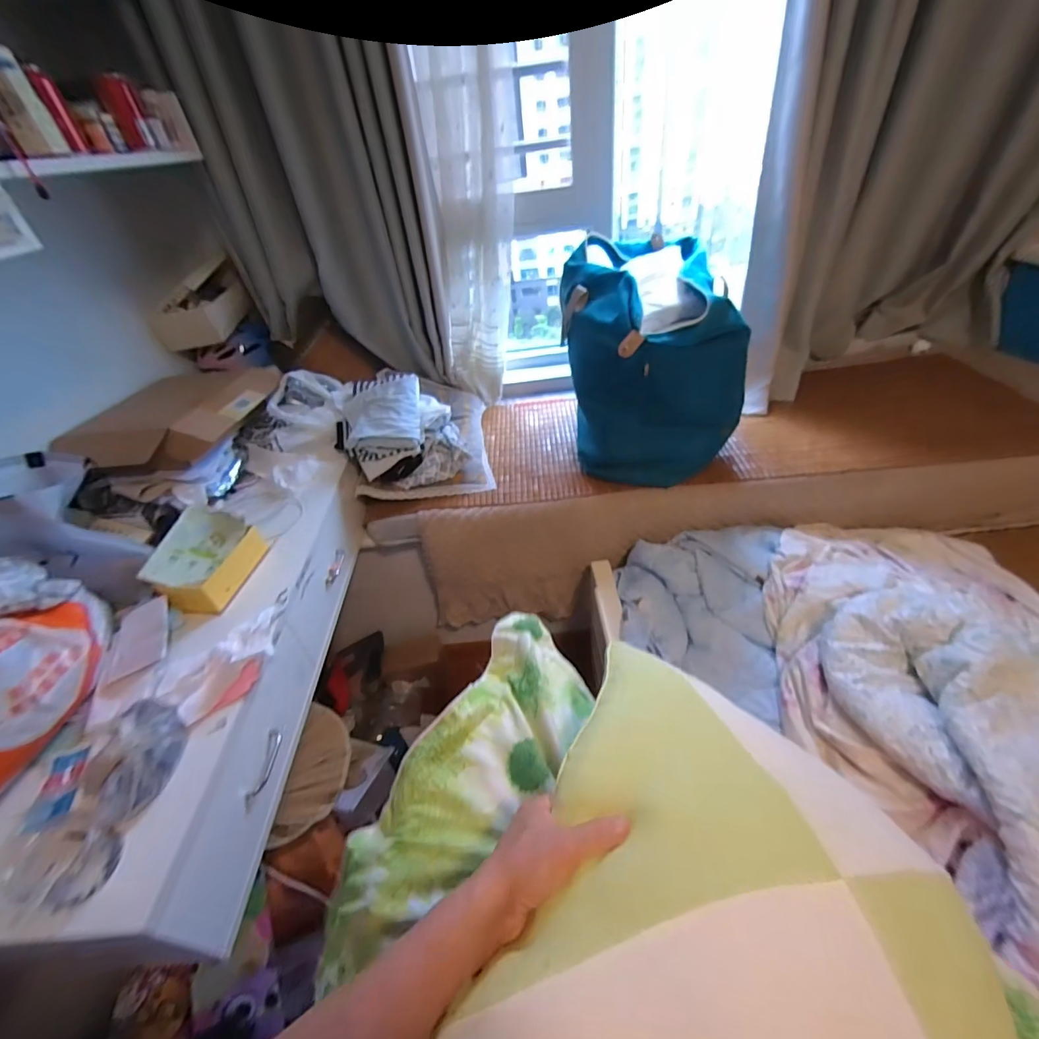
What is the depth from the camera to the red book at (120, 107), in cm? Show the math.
Opposite edges: (106, 73), (141, 151)
True span across the view ~ 16.3 cm
Span in the image = sqrt((141 - 106)**2 + (151 - 73)**2) = 85 px
Focal length ~ 460 px
Distance from the camera = focal length * true span / span in the image = 460 * 16.3 / 85 = 88.2 cm
